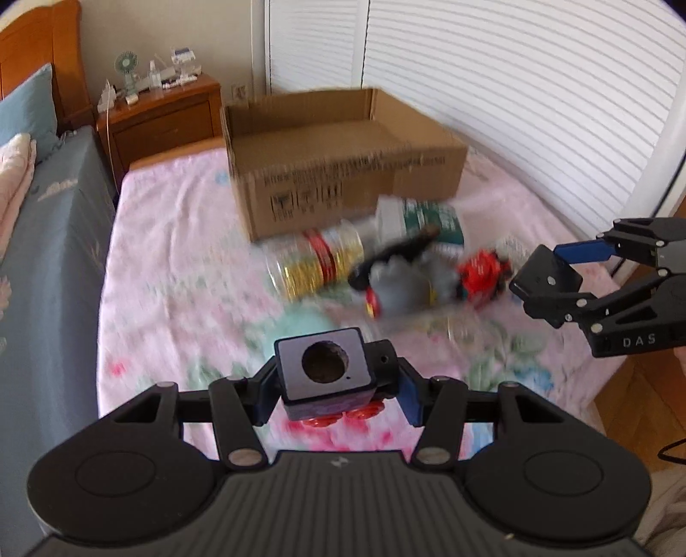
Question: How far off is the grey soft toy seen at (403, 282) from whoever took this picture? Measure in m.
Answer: 0.222

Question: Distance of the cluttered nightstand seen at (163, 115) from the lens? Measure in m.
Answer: 0.867

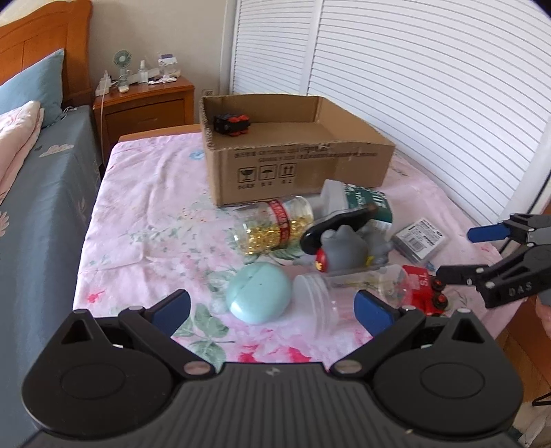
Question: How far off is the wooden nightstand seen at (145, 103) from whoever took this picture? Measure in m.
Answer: 0.915

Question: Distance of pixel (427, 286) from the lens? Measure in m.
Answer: 0.203

